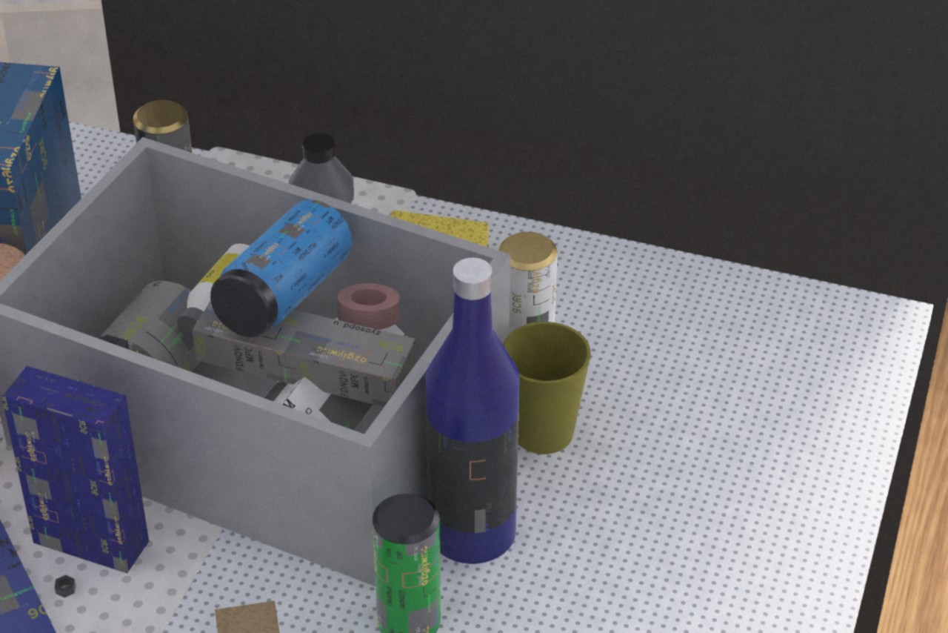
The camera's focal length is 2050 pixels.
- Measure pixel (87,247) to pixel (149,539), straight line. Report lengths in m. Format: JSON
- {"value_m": 0.28}
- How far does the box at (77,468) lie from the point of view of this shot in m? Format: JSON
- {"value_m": 1.68}
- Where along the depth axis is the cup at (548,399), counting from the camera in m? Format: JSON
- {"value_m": 1.79}
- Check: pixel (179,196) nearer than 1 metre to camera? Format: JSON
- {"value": false}
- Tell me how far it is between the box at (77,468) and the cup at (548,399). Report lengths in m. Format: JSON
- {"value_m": 0.41}
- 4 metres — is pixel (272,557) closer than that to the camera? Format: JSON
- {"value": true}
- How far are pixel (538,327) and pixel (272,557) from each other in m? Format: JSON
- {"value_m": 0.31}
